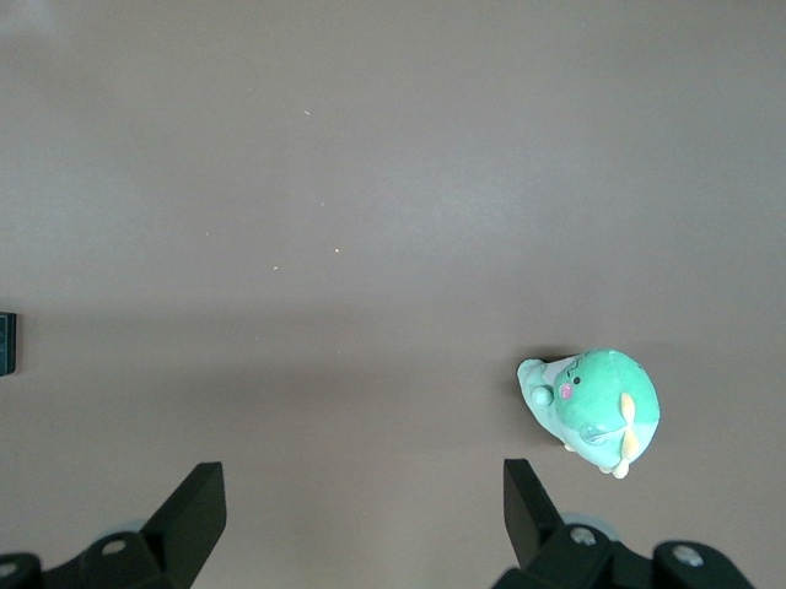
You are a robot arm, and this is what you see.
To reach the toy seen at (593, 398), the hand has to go right.
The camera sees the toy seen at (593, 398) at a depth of 475mm.
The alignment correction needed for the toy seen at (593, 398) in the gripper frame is 212mm right and 78mm down.
